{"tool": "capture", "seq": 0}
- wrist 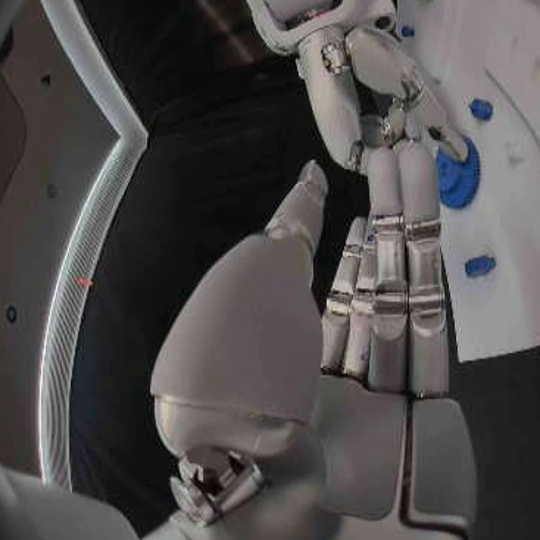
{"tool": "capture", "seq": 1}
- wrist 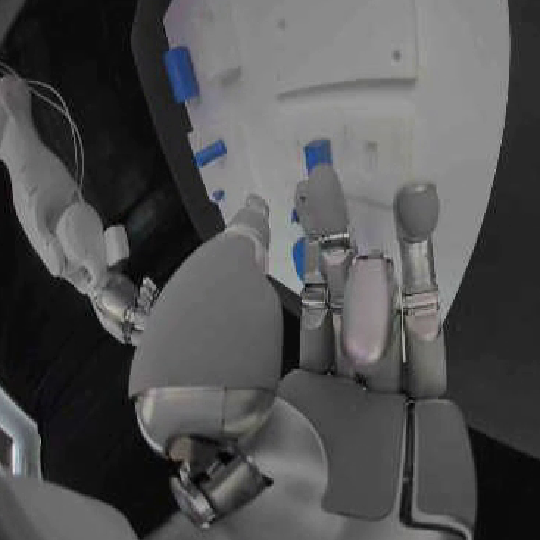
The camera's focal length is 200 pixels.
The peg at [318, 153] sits 12.0 cm from the camera.
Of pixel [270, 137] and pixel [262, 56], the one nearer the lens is pixel [262, 56].
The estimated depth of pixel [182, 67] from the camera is 19.5 cm.
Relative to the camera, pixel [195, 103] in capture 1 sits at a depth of 24.9 cm.
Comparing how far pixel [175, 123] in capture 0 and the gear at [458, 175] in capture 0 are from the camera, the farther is pixel [175, 123] in capture 0.
